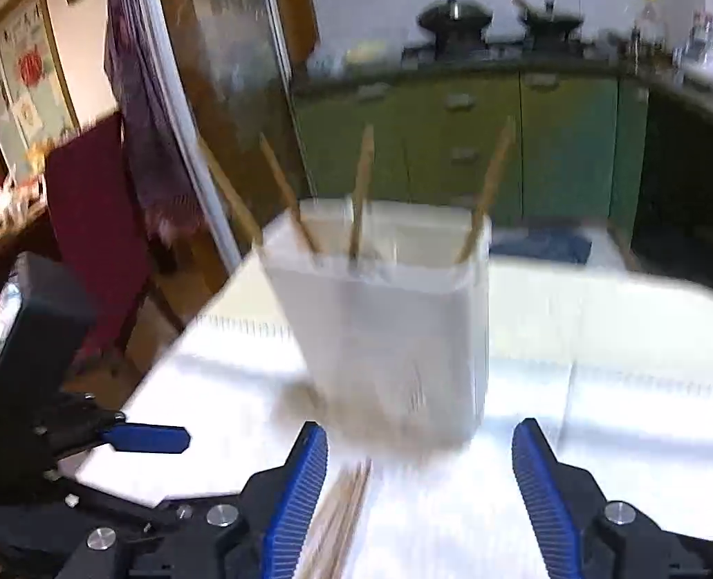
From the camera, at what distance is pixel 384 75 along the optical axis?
59.07 inches

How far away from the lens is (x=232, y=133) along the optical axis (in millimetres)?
1233

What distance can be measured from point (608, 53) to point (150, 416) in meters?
2.04

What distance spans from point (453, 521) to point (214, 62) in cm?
130.8

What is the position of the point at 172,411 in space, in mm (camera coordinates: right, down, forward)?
(-196, 121, 405)

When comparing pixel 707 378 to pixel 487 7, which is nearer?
pixel 707 378

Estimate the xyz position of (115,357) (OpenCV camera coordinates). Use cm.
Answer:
(-72.7, 18.3, 111.8)

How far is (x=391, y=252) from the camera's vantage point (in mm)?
286

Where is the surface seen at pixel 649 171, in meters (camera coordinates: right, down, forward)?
(0.974, -0.431, 1.170)

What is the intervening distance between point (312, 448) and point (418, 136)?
1.68 m

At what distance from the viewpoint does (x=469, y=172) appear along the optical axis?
1.69 m

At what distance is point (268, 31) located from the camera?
57.53 inches

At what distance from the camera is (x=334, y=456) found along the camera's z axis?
1.065ft

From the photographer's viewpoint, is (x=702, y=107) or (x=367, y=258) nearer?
(x=367, y=258)

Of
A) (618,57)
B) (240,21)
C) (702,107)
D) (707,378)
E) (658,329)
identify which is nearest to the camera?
(707,378)

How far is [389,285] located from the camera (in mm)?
226

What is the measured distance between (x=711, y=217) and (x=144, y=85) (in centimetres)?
160.8

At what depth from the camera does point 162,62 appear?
85.8cm

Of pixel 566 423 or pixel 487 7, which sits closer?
pixel 566 423

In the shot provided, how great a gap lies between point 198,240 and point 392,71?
94.3 cm

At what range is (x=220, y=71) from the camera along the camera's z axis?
1.15 metres

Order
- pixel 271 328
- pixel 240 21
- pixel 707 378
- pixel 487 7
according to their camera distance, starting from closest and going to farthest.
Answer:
1. pixel 707 378
2. pixel 271 328
3. pixel 240 21
4. pixel 487 7

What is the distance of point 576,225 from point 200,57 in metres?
1.65
